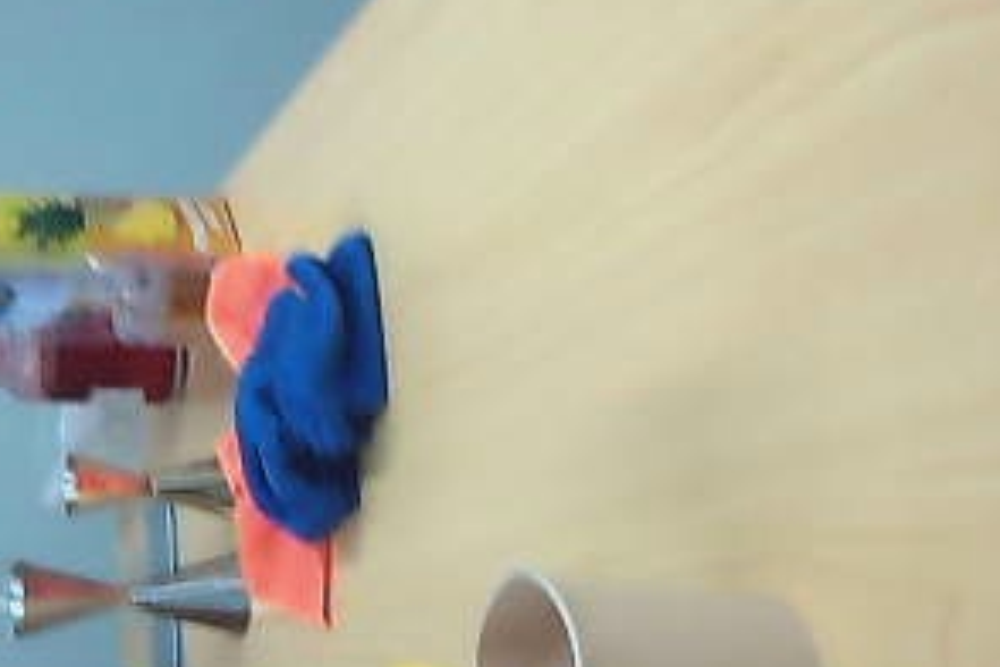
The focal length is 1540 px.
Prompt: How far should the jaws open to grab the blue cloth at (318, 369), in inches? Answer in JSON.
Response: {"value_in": 3.4}

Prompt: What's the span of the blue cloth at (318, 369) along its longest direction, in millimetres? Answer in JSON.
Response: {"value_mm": 163}

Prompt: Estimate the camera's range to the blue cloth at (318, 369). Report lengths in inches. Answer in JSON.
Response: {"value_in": 33.2}

